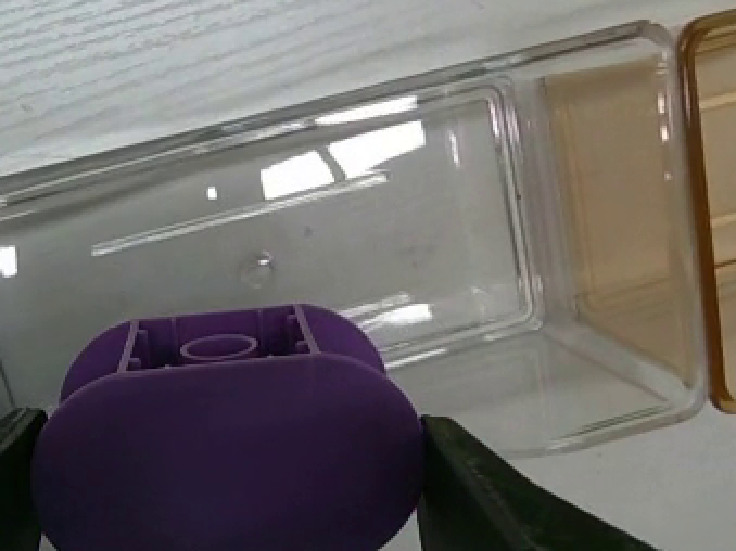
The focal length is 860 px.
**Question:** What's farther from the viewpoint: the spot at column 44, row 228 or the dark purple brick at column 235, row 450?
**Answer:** spot at column 44, row 228

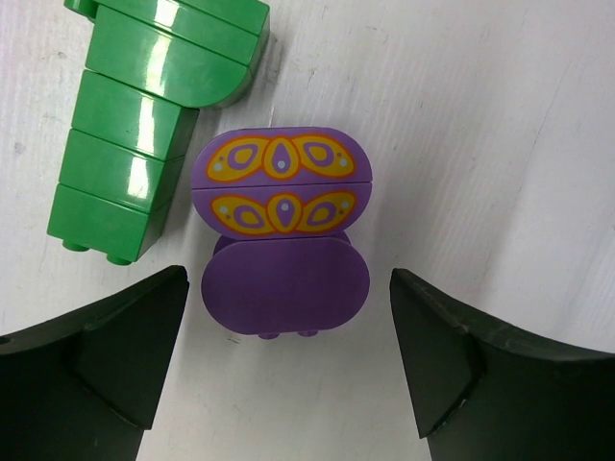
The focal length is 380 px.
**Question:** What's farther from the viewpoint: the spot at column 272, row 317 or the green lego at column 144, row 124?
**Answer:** spot at column 272, row 317

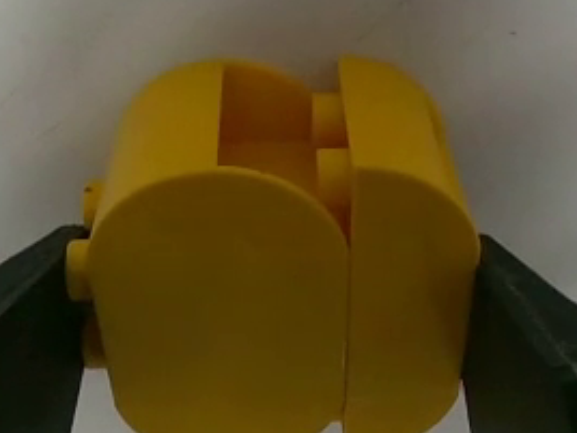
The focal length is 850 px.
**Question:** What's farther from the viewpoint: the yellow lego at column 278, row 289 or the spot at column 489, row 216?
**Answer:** spot at column 489, row 216

